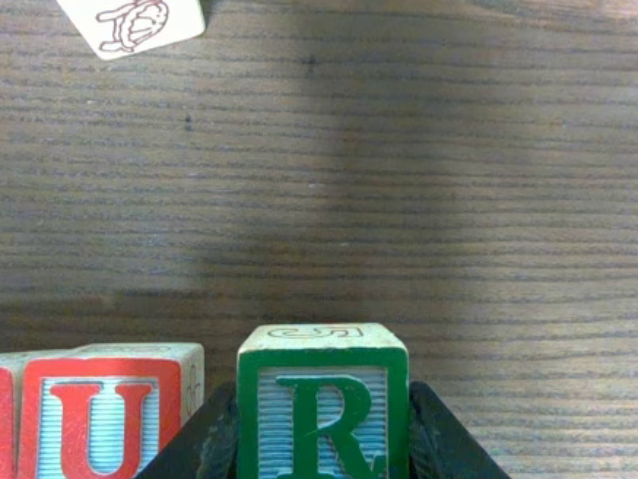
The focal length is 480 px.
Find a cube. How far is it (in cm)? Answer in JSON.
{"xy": [321, 373], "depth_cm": 7.9}
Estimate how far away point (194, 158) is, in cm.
12.7
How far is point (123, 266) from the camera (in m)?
0.122
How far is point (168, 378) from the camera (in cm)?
9.2
